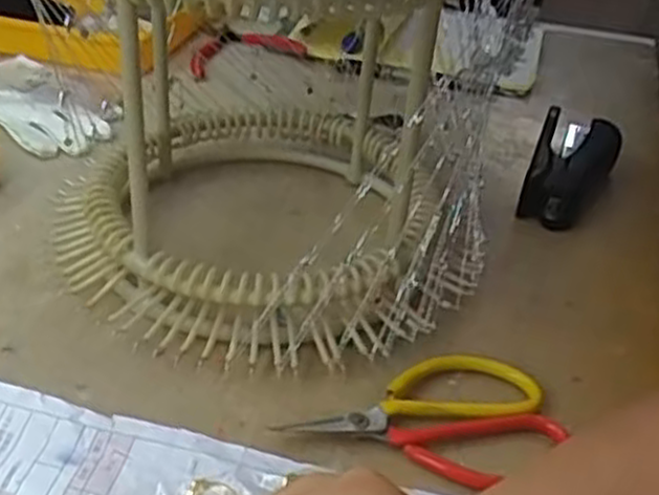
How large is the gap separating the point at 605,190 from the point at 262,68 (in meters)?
0.247

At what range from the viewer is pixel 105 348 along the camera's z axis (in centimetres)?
39.6

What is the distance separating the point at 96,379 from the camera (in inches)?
15.26

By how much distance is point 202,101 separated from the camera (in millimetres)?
555

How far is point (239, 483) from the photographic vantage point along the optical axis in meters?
0.330

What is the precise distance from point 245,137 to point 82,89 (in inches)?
6.40

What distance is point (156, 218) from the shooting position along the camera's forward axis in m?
0.505

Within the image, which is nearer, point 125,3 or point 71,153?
point 125,3

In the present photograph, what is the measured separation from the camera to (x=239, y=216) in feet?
1.713

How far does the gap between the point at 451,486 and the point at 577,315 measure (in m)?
0.152

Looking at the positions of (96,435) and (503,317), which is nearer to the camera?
(96,435)

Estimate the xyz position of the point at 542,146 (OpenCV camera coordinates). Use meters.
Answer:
(0.139, -0.067, 0.565)

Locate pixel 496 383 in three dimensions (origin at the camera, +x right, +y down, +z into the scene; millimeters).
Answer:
(80, 66, 415)

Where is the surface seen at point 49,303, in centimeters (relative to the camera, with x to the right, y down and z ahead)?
(-14.7, 3.0, 42.2)

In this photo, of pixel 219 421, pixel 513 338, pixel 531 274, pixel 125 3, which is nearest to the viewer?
pixel 125 3

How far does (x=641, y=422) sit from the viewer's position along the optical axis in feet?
1.042

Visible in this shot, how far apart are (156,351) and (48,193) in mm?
167

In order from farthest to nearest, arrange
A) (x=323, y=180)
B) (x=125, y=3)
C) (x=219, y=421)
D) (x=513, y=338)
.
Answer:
(x=323, y=180) → (x=513, y=338) → (x=219, y=421) → (x=125, y=3)

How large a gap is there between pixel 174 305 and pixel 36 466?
0.114 m

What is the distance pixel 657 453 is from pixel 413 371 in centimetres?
12.5

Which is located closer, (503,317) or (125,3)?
(125,3)

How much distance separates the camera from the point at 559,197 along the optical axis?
530 millimetres

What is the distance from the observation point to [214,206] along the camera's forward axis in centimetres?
52.9
